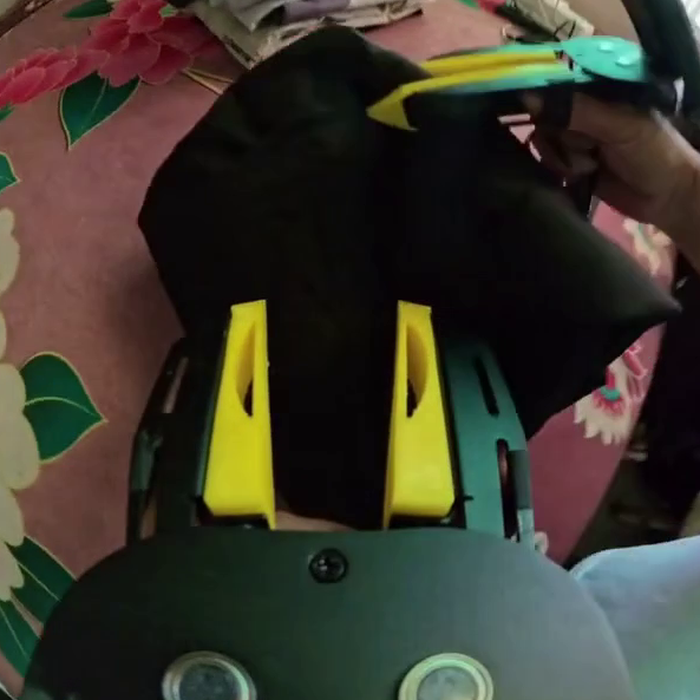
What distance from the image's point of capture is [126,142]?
309mm

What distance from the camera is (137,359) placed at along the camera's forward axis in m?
0.271

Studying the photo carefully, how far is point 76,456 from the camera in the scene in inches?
9.70

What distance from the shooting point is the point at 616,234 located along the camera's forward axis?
363 millimetres

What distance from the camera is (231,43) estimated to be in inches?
12.27

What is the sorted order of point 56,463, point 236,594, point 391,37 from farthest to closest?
point 391,37 → point 56,463 → point 236,594

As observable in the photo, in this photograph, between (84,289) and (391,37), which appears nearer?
(84,289)

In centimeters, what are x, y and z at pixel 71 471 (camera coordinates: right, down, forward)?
(-26.5, 12.7, 24.3)

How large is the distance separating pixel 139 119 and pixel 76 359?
12.63 inches

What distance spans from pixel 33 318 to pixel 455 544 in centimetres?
42.5

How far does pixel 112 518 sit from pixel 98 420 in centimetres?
9.4

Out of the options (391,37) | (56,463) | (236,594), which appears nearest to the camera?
(236,594)

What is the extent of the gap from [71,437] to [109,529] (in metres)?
0.095

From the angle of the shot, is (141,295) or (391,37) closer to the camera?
(141,295)

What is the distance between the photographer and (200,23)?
1.182 feet

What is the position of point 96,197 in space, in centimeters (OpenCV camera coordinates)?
(-29.9, -17.1, 29.3)

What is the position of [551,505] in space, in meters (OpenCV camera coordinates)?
(0.210, 0.167, 0.294)

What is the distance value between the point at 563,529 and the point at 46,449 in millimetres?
540

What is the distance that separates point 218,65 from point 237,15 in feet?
0.280

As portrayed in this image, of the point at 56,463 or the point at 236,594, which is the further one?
the point at 56,463

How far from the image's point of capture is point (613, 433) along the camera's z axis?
0.319 meters

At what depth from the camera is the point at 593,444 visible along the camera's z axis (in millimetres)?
312

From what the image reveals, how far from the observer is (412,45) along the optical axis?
0.384 metres
